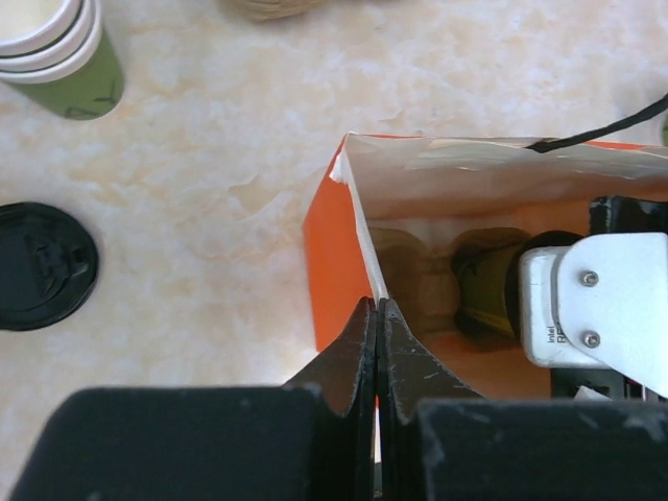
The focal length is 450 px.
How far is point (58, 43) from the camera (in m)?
0.249
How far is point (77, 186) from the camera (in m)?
0.357
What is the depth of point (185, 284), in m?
0.369
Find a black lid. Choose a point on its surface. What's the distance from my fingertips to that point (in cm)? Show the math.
Where the fingertips would meet: pixel (378, 309), depth ≈ 14.9 cm
Black lid: pixel (18, 268), depth ≈ 32.6 cm
Forward = object depth - fingertip depth = 32.6 - 14.9 = 17.7 cm
Right of the fingertips ≈ -26.3 cm
Down from the fingertips ≈ -0.6 cm
Straight-line distance = sqrt(forward^2 + right^2 + down^2) = sqrt(17.7^2 + (-26.3)^2 + (-0.6)^2) = 31.7 cm
